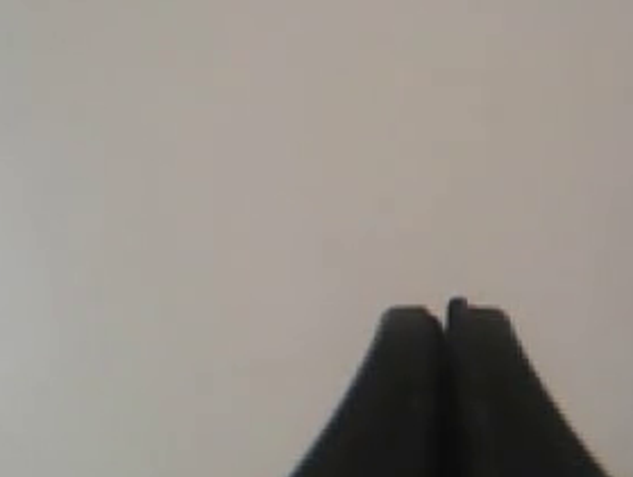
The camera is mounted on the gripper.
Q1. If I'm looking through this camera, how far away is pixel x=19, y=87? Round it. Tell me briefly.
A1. Looking through the camera, pixel x=19, y=87 is about 14 inches away.

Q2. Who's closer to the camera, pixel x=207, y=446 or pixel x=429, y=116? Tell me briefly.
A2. In the depth comparison of pixel x=207, y=446 and pixel x=429, y=116, the closer one is pixel x=207, y=446.

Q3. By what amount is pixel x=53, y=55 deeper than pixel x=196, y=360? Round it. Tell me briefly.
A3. In this image, pixel x=53, y=55 is behind pixel x=196, y=360 by roughly 3 inches.

